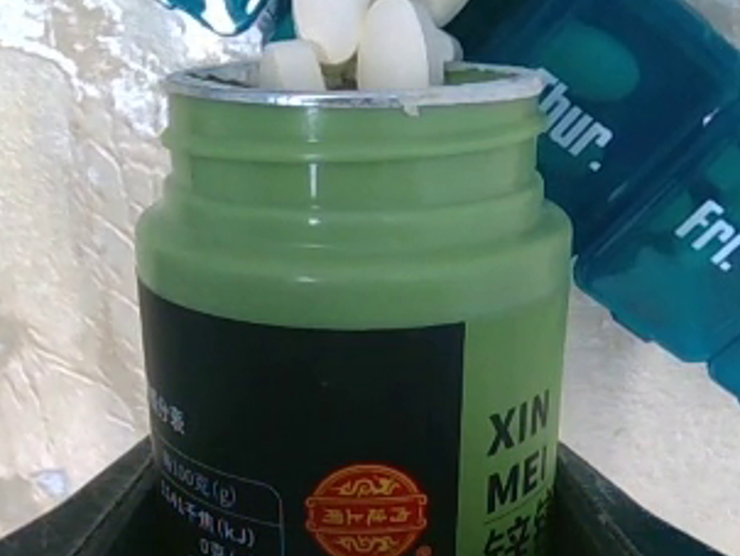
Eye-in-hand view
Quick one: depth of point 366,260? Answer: 3.6 inches.
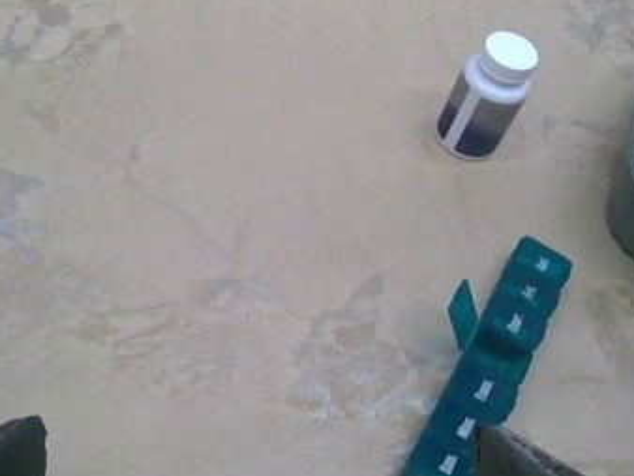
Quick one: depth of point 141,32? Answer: 23.1 inches.
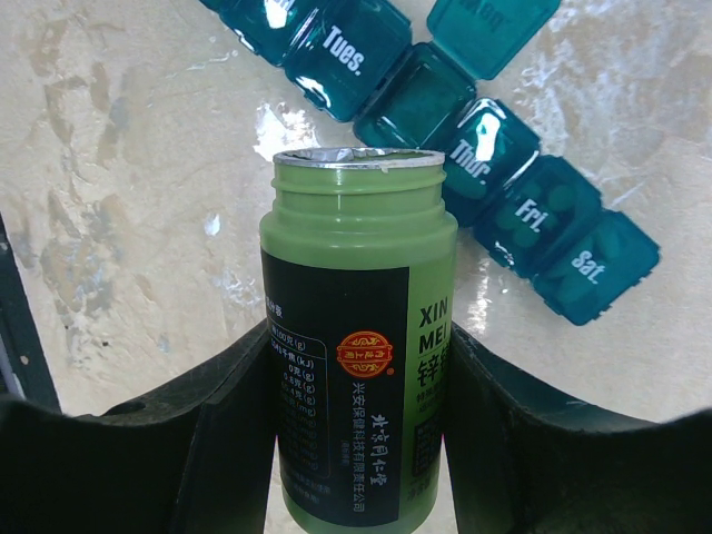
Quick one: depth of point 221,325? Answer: 8.3 inches.
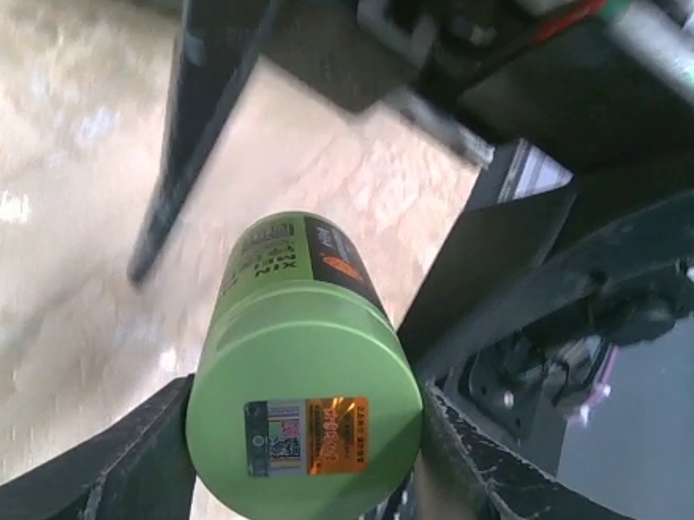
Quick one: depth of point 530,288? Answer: 6.1 inches.
